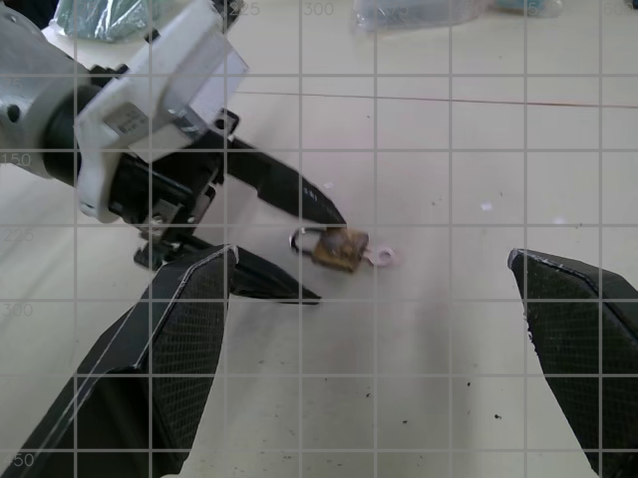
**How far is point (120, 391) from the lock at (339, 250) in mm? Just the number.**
149

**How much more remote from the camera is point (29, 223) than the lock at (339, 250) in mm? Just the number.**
75

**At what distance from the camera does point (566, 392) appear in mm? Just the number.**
76

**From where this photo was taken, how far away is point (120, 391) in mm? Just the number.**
58

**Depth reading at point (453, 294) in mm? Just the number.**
179

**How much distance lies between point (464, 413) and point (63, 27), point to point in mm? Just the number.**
574

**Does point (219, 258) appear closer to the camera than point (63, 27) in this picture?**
Yes

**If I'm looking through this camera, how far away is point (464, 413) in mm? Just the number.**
143

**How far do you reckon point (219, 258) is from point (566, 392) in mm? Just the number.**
77

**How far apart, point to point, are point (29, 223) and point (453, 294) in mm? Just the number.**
283

